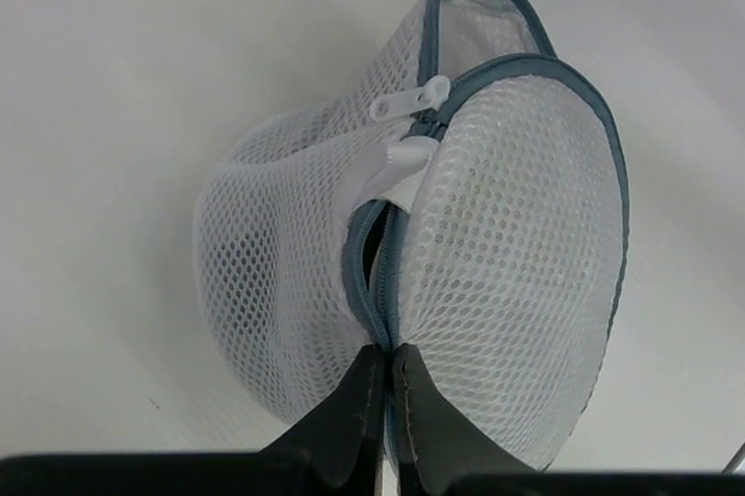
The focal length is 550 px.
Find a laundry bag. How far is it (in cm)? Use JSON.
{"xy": [439, 211], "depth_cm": 14.6}
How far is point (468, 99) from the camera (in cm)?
15.9
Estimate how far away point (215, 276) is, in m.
0.220
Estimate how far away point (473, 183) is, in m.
0.152
